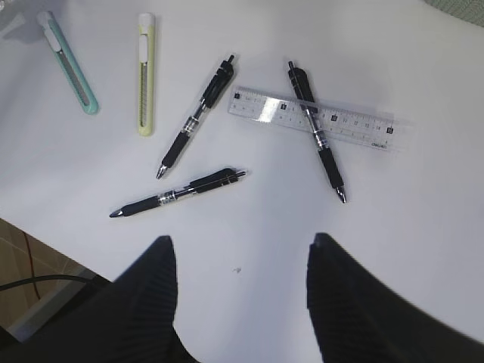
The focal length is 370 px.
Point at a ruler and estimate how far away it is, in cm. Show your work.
Position in the image: (379, 132)
Edge pixels: (230, 101), (405, 138)
Apparent size = √((405 − 230)² + (138 − 101)²) = 179 px
Real size ≈ 17.2 cm
Distance from the camera = focal length × real size / apparent size = 370 × 17.2 / 179 = 35.6 cm
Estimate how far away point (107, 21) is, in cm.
41.1
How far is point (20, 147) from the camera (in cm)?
41.9
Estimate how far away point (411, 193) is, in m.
0.346
